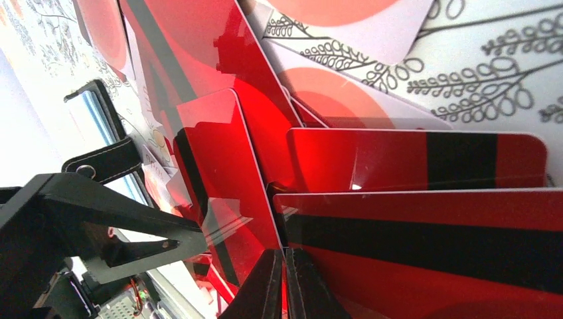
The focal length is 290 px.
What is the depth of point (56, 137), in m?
0.518
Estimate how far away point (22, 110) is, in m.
0.576
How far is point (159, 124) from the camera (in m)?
0.149
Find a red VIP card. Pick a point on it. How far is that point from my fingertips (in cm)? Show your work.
Where the fingertips would meet: pixel (288, 263), depth ≈ 9.5 cm
Red VIP card: pixel (346, 159), depth ≈ 6.9 cm
Ahead = object depth - fingertip depth = 6.9 - 9.5 = -2.6 cm
Right of the fingertips ≈ 1.3 cm
Down from the fingertips ≈ -3.4 cm
Total distance = √(ahead² + right² + down²) = √((-2.6)² + 1.3² + (-3.4)²) = 4.5 cm
